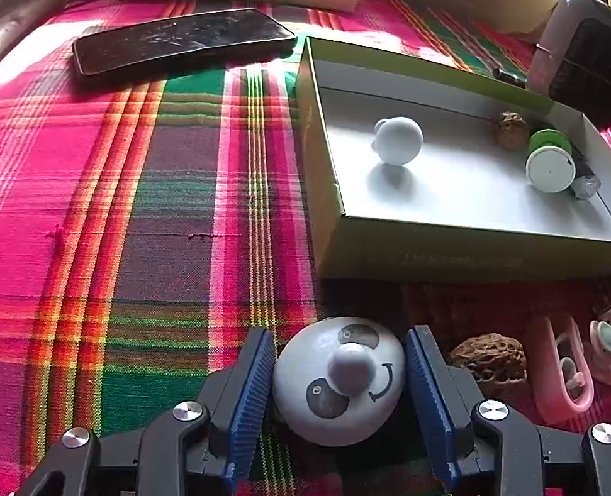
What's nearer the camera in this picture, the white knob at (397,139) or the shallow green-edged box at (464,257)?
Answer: The shallow green-edged box
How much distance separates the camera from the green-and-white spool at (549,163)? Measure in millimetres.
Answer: 205 millimetres
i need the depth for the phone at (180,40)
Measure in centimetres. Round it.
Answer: 23 centimetres
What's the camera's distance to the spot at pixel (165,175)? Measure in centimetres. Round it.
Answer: 17 centimetres
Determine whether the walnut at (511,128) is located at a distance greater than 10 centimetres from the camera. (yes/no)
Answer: Yes
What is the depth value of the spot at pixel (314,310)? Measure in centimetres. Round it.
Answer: 14 centimetres
